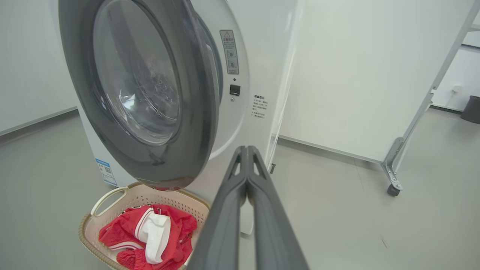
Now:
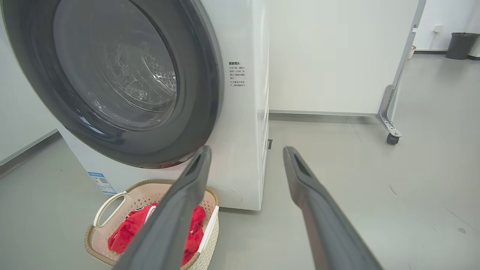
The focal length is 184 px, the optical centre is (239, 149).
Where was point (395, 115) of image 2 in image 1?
[400, 167]
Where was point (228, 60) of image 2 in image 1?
[254, 93]
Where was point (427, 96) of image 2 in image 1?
[435, 154]
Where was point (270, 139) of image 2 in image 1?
[273, 164]
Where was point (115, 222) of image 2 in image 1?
[111, 215]
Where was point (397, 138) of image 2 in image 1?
[398, 190]
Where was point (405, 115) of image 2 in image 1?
[410, 168]
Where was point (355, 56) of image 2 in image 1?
[371, 103]
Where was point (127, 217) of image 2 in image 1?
[123, 213]
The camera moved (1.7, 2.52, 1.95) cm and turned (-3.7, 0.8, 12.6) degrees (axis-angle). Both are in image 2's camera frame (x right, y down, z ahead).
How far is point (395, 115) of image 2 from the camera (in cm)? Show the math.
Same point in image 1: (400, 167)
Lens distortion: too large to triangulate
Estimated depth ≈ 107.2 cm
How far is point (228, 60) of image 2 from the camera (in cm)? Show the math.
Same point in image 1: (254, 93)
Lens distortion: small
With the camera's turn undone = (254, 93) rotated by (3.7, -0.8, -12.6) degrees = (238, 78)
Disparity in y = 78 - 60 = 18 px
Pixels from centre = 78 - 149 = -71 px
Depth = (focal length × move down - pixels from centre × move ahead) / disparity = (184 × 2.52 - (-71) × 1.95) / 18 = (463.68 - (-138.45)) / 18 = 602.13 / 18 = 33.5 cm
